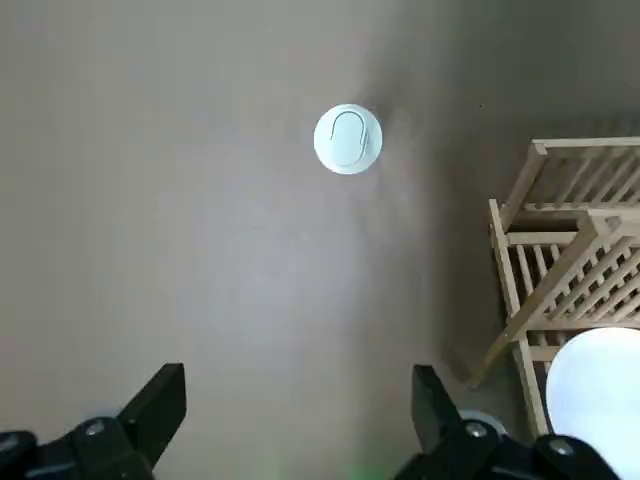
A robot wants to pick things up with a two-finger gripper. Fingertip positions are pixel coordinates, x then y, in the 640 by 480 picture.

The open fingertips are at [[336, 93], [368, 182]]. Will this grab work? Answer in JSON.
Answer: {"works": true}

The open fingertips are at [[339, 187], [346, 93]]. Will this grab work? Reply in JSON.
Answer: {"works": true}

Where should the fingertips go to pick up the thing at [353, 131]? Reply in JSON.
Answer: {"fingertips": [[345, 182], [351, 98]]}

